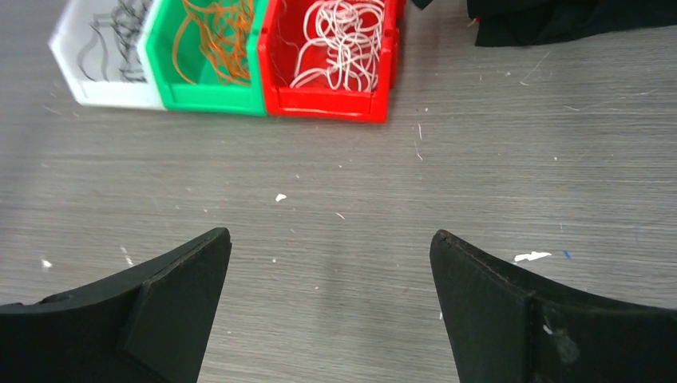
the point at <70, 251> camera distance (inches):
15
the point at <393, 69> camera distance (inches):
13
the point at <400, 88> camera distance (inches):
14
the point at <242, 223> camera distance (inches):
14
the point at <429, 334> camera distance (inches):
11
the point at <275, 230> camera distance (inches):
13
